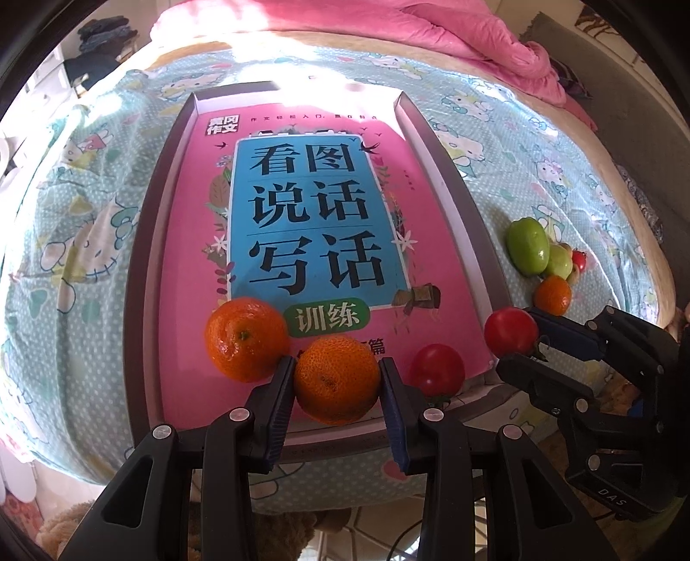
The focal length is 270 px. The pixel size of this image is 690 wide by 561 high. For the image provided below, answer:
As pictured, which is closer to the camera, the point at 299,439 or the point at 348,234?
the point at 299,439

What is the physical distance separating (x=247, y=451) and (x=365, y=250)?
0.14m

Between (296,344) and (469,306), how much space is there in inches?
4.66

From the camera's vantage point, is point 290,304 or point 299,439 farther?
point 290,304

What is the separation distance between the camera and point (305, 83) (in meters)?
0.20

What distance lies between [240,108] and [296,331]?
22.6 centimetres

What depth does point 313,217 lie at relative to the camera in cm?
17.1

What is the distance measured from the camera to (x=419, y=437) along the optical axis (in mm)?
70

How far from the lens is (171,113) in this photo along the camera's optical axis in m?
0.19

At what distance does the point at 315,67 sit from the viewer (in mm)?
281

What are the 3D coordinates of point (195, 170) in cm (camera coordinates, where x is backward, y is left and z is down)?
(-17.2, 11.5, -10.0)

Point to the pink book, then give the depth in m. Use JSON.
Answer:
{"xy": [311, 216], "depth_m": 0.171}

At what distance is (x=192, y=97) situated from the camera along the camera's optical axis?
0.17 metres

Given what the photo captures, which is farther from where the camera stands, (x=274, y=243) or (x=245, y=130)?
(x=245, y=130)

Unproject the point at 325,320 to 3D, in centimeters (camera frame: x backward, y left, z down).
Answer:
(-15.0, 0.8, 1.4)

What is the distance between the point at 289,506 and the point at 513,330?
0.532 ft

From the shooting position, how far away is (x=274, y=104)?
0.21m

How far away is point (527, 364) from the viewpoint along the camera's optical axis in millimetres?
95
